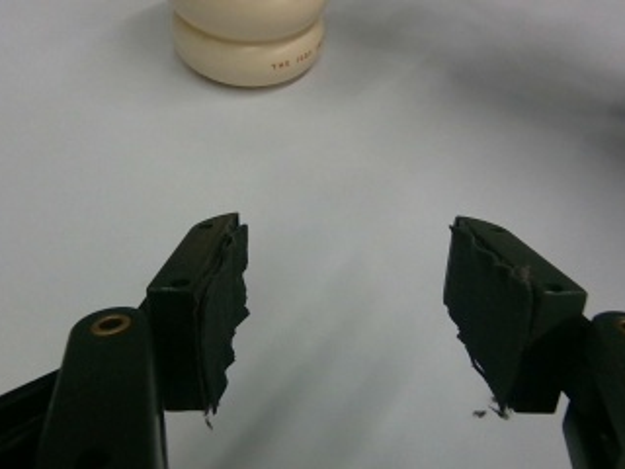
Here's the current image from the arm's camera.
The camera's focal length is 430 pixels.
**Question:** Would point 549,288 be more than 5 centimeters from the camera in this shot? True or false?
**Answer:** true

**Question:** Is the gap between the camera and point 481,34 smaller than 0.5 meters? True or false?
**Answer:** true

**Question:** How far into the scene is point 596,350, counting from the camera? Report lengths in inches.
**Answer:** 2.6 inches

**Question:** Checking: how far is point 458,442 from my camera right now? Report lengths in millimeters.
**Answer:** 174 millimeters

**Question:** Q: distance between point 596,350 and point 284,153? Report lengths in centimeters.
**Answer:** 20.7 centimeters

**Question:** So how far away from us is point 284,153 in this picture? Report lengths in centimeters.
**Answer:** 25.3 centimeters

